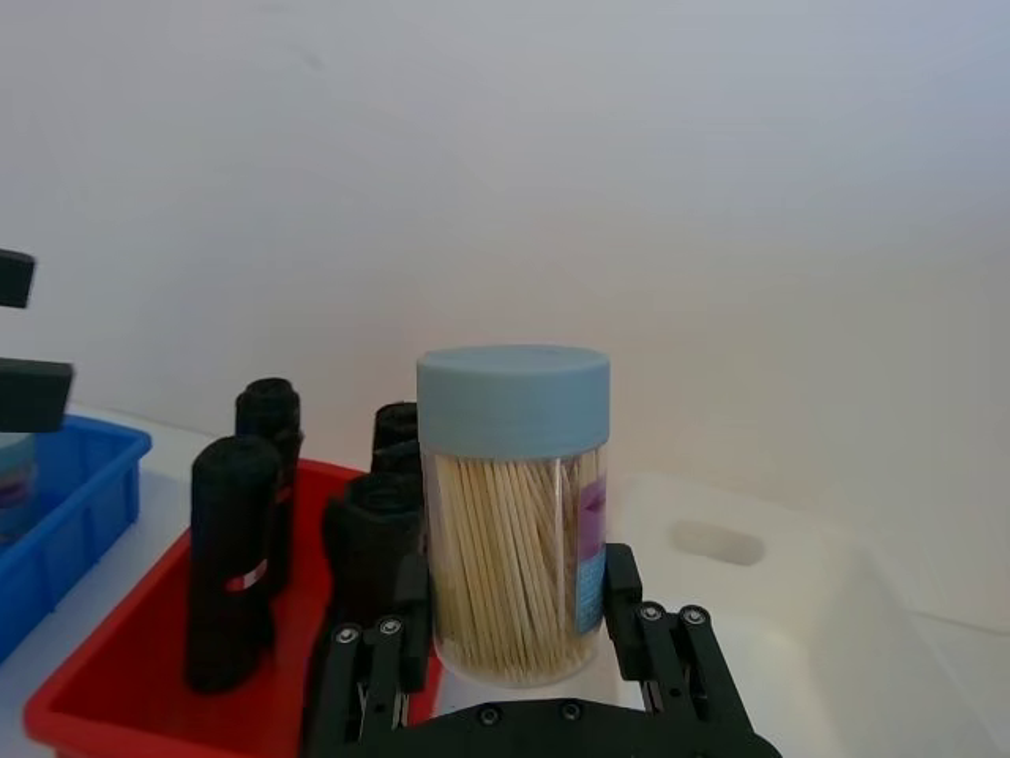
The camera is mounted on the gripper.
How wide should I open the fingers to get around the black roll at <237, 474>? 38 millimeters
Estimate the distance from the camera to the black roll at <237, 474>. 303 millimeters
